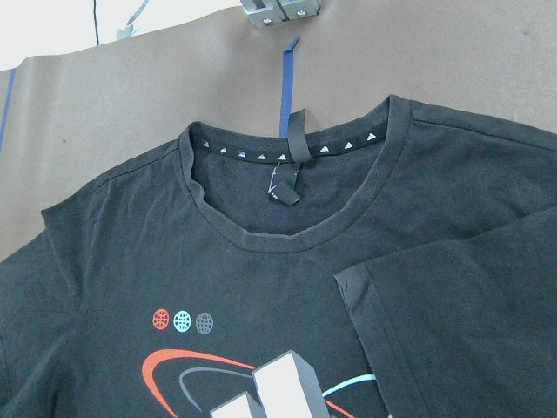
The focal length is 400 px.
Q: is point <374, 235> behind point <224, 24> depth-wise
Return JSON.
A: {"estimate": false}
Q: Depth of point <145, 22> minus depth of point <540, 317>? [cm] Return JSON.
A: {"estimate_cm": 35.0}
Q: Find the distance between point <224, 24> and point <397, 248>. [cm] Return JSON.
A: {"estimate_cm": 27.7}
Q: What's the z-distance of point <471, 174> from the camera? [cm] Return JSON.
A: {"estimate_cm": 28.4}
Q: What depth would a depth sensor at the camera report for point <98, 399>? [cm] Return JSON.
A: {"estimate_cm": 37.0}
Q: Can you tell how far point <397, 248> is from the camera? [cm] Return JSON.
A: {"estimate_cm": 29.4}
